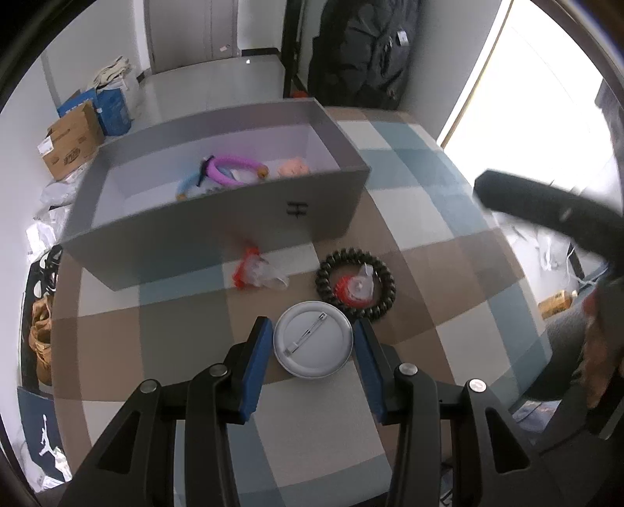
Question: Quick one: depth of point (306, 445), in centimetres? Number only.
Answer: 10.4

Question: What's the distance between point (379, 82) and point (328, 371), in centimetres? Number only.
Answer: 49.5

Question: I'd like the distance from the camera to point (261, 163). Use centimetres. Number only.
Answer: 18.7

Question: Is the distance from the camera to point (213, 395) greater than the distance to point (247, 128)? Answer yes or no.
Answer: No.

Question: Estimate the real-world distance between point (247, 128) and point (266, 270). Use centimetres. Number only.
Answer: 11.7

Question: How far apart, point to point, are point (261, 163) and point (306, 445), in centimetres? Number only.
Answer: 20.6

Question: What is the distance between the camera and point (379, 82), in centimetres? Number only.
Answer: 35.5

